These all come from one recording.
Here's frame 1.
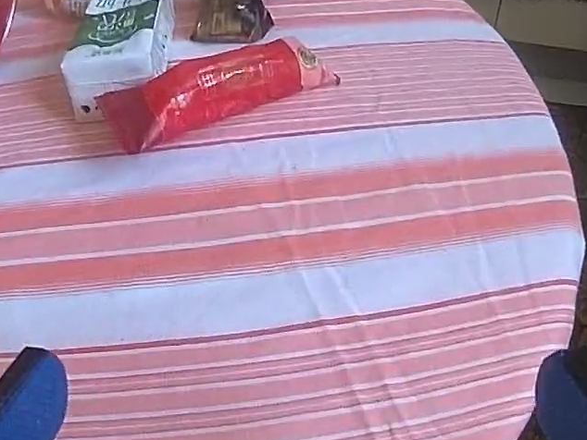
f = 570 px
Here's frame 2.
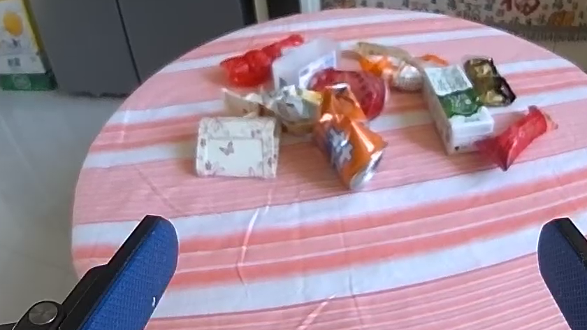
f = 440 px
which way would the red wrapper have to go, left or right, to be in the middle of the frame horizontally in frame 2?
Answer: Left
